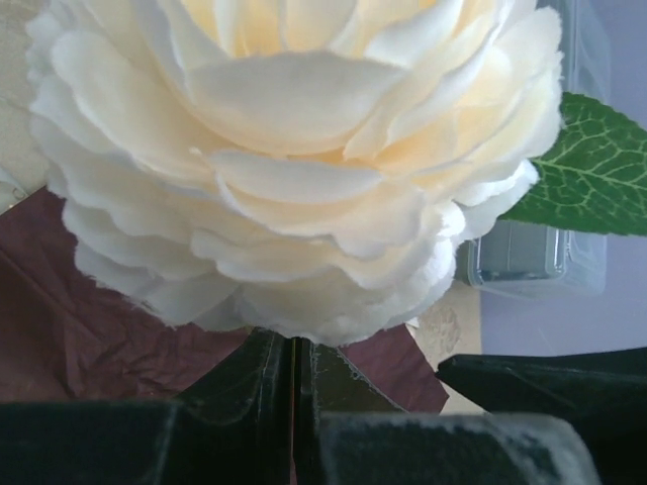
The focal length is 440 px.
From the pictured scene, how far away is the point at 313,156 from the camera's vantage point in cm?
7.2

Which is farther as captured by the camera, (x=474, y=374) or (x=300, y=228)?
(x=474, y=374)

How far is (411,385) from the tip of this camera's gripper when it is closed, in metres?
0.521

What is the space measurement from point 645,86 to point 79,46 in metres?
0.818

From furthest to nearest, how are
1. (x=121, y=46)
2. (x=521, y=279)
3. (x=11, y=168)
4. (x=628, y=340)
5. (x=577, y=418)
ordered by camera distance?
1. (x=628, y=340)
2. (x=521, y=279)
3. (x=11, y=168)
4. (x=577, y=418)
5. (x=121, y=46)

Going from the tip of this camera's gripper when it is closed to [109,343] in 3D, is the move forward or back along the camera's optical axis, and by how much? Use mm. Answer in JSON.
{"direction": "forward", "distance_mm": 207}

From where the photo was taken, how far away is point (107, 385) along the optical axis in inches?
13.86

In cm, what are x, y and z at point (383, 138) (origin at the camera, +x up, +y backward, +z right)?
(1.7, -7.0, 1.0)

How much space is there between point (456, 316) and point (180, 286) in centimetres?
72.4

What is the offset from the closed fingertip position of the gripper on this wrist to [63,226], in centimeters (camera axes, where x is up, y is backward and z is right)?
(3.7, -18.7, -19.4)

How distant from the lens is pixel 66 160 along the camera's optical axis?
0.233 feet

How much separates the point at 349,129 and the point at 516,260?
1.700ft

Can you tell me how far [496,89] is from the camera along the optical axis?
0.074m

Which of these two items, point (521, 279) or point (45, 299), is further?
point (521, 279)

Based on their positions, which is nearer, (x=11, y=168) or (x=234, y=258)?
(x=234, y=258)

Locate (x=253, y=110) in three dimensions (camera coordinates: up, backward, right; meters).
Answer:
(0.020, -0.067, -0.011)

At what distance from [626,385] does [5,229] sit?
1.228 ft

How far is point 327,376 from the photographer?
0.280 ft

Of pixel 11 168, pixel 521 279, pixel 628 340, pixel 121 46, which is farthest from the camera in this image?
pixel 628 340

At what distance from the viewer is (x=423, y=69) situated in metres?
0.067

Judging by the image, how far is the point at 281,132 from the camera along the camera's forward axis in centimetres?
6.9

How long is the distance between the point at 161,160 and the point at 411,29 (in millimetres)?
43

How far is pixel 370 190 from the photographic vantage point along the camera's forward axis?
72 millimetres

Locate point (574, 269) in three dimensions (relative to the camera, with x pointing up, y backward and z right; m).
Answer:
(-0.032, -0.526, 0.304)

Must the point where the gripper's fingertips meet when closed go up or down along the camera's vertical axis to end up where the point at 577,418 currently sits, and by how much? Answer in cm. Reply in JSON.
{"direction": "down", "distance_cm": 4.8}

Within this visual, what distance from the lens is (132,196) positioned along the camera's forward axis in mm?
72

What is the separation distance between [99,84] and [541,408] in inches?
7.68
